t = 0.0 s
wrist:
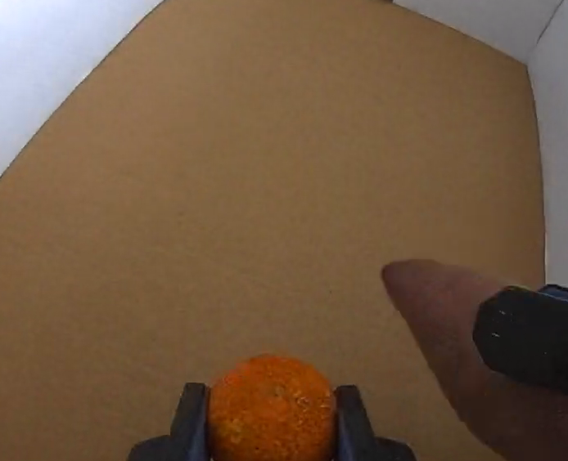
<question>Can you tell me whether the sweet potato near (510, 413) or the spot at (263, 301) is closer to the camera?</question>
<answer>The sweet potato near (510, 413).</answer>
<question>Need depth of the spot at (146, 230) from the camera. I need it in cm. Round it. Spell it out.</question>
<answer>Twenty-three centimetres.</answer>
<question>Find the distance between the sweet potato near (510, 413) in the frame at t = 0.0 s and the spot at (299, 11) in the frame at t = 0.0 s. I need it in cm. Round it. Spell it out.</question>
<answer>Thirty-four centimetres.</answer>
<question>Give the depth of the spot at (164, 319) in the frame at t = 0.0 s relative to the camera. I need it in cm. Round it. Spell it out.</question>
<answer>Twenty centimetres.</answer>
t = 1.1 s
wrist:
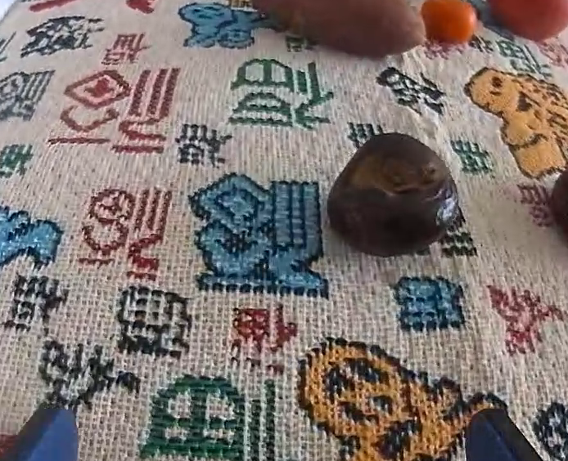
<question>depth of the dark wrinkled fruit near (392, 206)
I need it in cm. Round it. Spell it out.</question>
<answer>Fifteen centimetres.</answer>
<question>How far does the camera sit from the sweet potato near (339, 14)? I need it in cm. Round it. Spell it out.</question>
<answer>Twenty-three centimetres.</answer>
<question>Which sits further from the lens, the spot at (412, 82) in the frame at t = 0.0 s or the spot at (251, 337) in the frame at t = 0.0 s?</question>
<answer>The spot at (412, 82) in the frame at t = 0.0 s.</answer>
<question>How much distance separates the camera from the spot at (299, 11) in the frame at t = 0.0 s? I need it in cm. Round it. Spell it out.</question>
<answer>Thirty-six centimetres.</answer>
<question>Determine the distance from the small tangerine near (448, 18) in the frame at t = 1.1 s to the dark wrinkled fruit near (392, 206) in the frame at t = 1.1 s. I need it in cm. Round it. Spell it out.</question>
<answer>Seventeen centimetres.</answer>
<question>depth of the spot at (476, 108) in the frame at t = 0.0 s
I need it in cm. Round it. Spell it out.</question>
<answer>Thirty-four centimetres.</answer>
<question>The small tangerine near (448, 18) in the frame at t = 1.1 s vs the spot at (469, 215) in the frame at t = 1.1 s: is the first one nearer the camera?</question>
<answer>Nope.</answer>
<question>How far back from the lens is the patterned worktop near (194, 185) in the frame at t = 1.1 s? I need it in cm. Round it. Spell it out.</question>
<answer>Eighteen centimetres.</answer>
